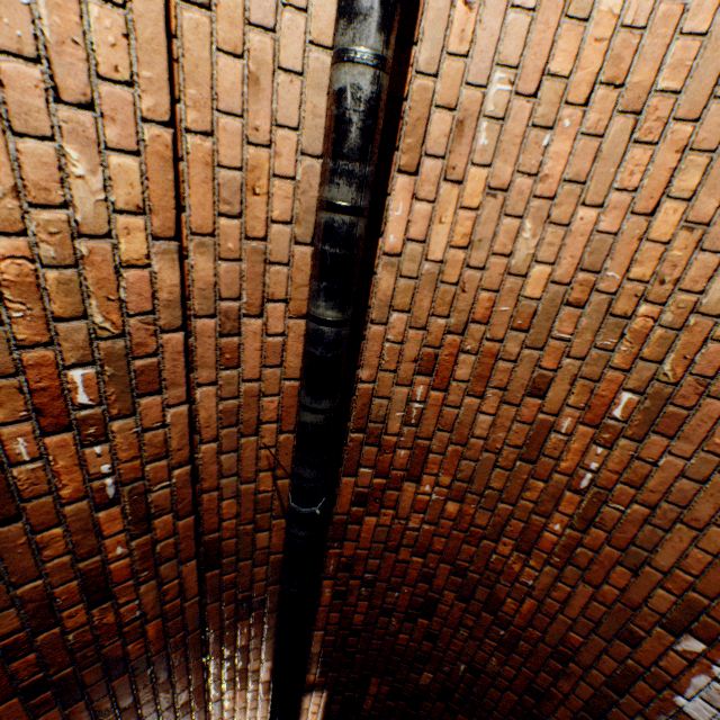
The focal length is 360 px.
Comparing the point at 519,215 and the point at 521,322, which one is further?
the point at 521,322

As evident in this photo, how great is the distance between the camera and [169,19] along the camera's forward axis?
101cm

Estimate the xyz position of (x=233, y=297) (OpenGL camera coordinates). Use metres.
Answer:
(-0.51, 0.25, -1.44)

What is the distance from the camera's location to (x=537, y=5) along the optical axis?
1197 mm

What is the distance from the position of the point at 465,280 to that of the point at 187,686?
296 centimetres

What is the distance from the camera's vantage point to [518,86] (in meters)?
1.29

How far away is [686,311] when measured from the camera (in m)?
1.46

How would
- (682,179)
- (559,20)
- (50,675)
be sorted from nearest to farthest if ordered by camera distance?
(559,20), (682,179), (50,675)

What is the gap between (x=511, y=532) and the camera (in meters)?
2.14

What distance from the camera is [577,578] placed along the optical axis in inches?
81.4

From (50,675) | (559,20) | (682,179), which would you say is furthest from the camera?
(50,675)

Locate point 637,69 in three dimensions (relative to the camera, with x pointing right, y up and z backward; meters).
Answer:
(0.96, 1.00, -1.24)

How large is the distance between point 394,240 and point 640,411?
1.37m

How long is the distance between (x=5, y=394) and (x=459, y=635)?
3.02 metres

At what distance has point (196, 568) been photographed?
6.13 ft

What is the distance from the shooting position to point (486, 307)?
1.65m

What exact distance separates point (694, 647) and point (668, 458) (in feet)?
3.38

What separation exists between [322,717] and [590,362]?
404 centimetres

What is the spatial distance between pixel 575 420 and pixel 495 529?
0.86m

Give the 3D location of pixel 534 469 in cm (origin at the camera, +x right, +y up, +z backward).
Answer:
(94, -59, -194)

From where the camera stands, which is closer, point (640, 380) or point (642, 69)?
point (642, 69)

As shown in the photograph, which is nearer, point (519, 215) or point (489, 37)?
point (489, 37)

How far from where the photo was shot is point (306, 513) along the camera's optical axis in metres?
1.50
